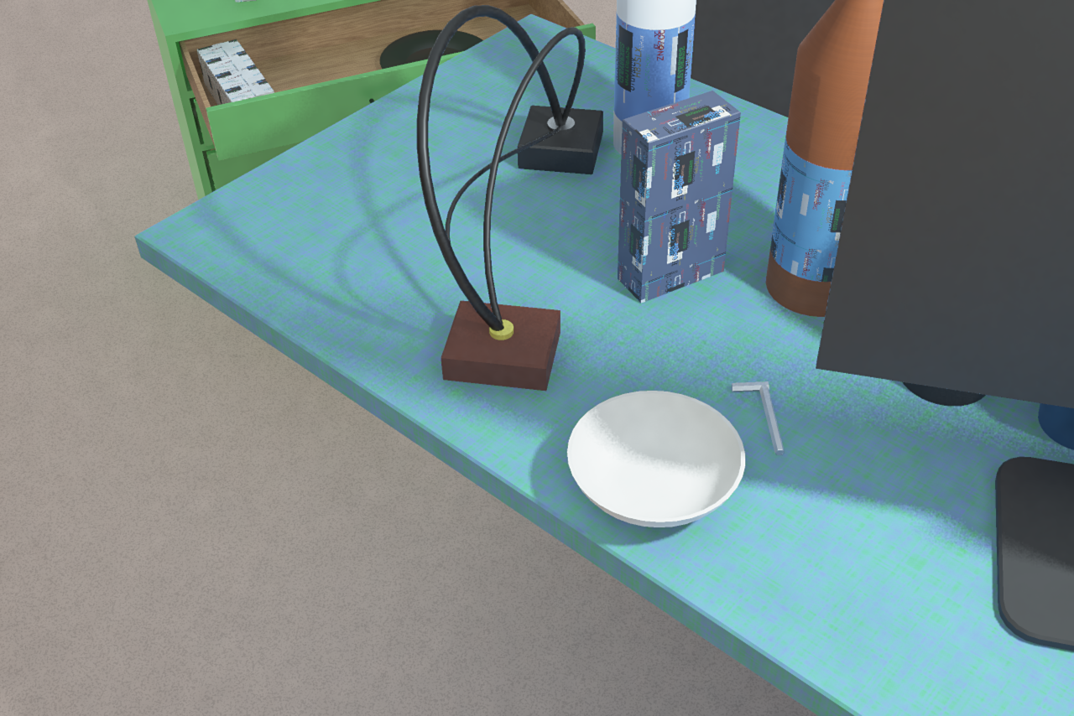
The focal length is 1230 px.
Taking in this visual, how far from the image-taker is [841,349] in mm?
805

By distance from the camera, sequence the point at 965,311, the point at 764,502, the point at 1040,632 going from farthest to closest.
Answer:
the point at 764,502, the point at 1040,632, the point at 965,311

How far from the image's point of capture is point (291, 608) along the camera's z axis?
185.7 centimetres

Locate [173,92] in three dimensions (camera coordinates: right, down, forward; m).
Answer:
(-0.684, -0.499, 2.304)

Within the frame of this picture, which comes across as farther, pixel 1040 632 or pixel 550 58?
pixel 550 58

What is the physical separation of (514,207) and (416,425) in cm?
30.2

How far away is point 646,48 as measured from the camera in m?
1.174

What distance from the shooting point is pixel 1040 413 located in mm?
976

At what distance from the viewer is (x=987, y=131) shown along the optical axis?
26.59 inches

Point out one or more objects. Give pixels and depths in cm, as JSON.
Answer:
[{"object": "hex key", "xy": [767, 407], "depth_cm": 99.2}, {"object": "bowl", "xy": [656, 458], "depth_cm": 95.8}]

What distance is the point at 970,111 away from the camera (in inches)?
26.39

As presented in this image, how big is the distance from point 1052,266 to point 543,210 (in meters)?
0.574

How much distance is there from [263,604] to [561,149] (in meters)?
0.966

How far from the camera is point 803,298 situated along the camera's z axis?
1.073 metres

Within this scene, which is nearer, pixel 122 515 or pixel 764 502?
pixel 764 502

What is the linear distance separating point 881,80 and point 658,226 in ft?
1.278

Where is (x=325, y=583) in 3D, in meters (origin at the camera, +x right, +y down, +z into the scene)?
(-0.325, 0.347, 1.890)

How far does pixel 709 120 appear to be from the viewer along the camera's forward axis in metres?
1.005
